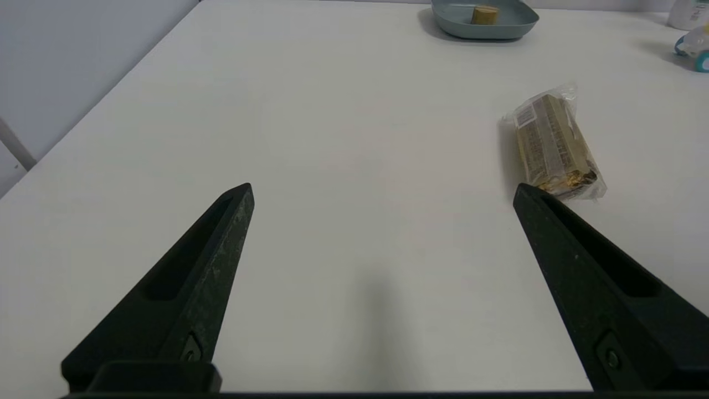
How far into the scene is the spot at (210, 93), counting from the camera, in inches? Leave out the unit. 13.8
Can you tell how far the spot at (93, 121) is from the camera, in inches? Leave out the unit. 12.4
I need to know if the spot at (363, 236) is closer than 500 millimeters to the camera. Yes.
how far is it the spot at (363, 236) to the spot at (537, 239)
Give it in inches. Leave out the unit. 5.1
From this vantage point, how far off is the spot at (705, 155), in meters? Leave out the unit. 0.291
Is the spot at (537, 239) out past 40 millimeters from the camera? Yes.
